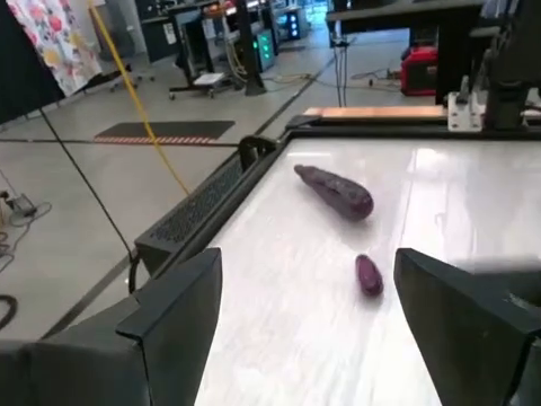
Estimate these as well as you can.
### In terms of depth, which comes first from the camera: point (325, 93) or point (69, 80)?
Point (325, 93).

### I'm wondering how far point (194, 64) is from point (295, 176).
4.65 m.

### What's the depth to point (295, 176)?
0.59 m.

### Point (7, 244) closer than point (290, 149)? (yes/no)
No.

